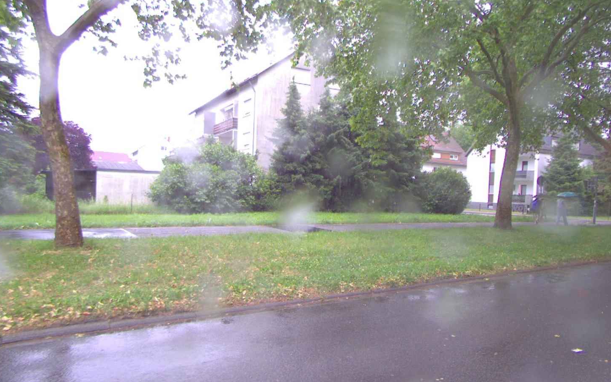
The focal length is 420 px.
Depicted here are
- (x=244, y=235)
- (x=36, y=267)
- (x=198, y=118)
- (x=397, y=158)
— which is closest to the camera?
(x=36, y=267)

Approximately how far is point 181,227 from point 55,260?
570 centimetres

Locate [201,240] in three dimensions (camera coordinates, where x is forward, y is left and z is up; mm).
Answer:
(9662, 2466, -1116)

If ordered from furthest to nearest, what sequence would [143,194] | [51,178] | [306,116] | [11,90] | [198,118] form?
1. [198,118]
2. [306,116]
3. [143,194]
4. [11,90]
5. [51,178]

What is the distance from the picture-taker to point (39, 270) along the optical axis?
5.97 metres

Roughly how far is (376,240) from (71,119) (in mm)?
50533

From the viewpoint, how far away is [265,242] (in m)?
9.80

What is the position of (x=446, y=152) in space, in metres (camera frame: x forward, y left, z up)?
(71.70, -23.35, 6.15)

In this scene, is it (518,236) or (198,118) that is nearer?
(518,236)

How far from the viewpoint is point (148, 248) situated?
26.6ft

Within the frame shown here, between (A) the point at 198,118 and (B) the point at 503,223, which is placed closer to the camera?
(B) the point at 503,223

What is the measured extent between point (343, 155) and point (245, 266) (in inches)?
964

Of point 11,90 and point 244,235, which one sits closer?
point 244,235

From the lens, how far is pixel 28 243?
7.39m

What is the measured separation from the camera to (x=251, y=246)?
9.13 m

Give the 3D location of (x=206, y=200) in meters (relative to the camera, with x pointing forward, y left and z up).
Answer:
(23.98, 5.81, -0.52)

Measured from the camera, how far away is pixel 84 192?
2519cm

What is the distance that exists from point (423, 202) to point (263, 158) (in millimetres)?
13860

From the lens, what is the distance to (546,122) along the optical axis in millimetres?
33421

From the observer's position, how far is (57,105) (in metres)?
7.71

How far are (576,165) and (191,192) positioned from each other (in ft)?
142

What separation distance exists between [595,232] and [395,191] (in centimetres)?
1779

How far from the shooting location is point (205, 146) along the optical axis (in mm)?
26242
